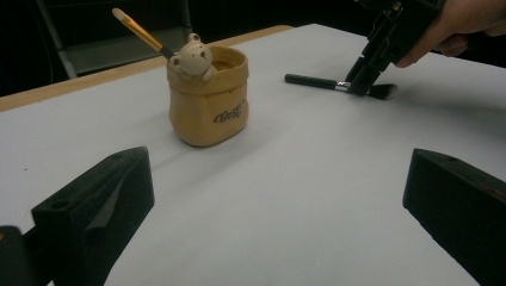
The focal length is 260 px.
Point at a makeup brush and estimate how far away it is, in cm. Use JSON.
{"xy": [123, 18], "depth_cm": 20.6}
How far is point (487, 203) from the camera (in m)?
0.063
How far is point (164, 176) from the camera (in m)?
0.231
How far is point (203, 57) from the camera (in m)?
0.205
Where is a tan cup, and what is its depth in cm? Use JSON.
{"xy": [209, 106], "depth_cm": 23.6}
